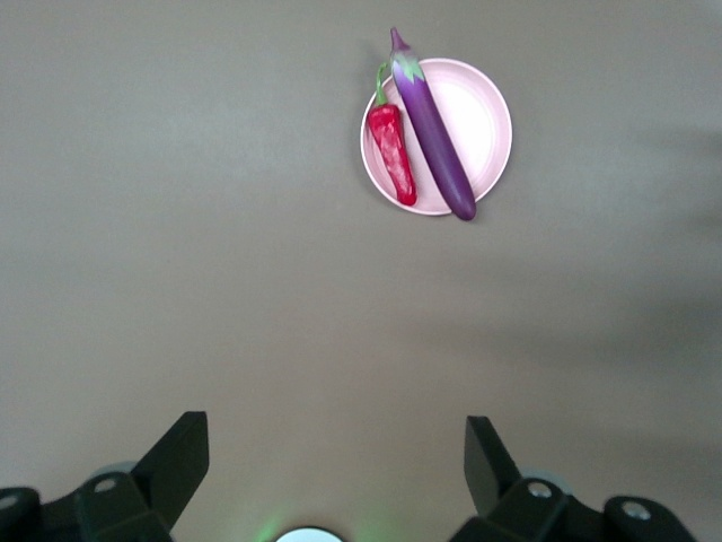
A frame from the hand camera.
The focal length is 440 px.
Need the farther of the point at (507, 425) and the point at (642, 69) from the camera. the point at (507, 425)
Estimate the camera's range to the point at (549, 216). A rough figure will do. approx. 0.61 metres
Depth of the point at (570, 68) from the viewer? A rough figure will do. approx. 0.58 metres
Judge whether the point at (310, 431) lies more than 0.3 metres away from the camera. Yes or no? yes
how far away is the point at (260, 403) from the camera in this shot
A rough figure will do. approx. 0.68 metres
